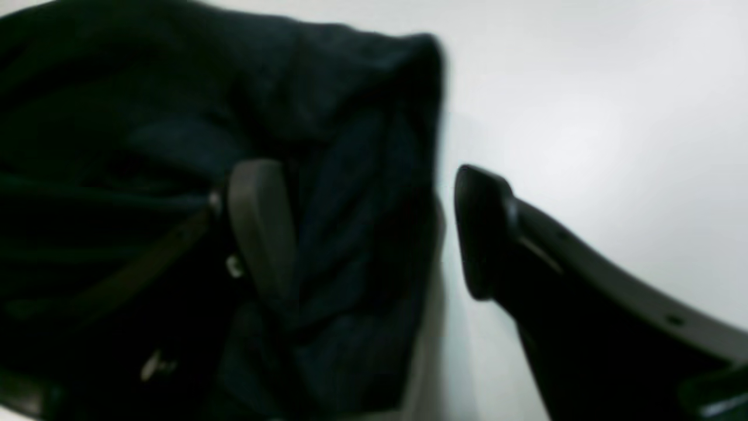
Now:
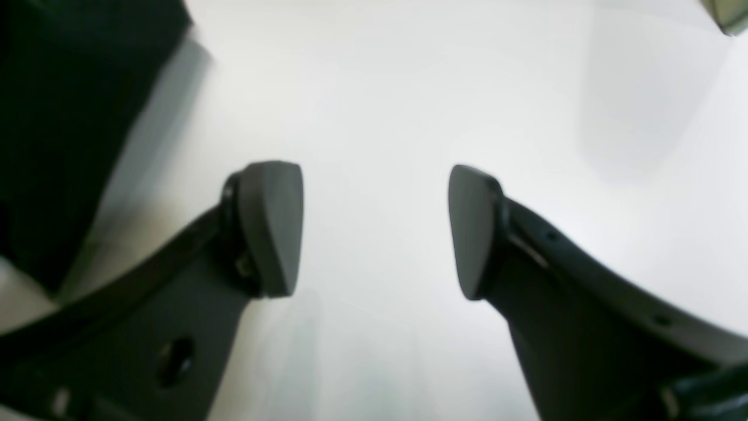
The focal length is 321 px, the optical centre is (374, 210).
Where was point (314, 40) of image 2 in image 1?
out of view
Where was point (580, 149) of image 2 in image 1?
out of view
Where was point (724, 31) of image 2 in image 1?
out of view
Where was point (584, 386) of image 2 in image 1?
on the gripper
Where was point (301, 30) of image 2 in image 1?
out of view
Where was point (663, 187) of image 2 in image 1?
out of view
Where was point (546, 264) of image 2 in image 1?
on the gripper
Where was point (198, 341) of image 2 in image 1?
on the gripper
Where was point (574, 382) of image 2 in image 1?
on the gripper
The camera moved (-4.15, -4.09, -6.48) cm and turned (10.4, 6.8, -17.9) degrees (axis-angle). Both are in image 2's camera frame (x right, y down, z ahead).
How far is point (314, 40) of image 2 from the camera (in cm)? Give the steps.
In image 1: out of view, so can't triangulate
Estimated depth ≈ 21.2 cm
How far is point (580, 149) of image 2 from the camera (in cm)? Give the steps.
In image 1: out of view, so can't triangulate
Estimated depth ≈ 23.3 cm
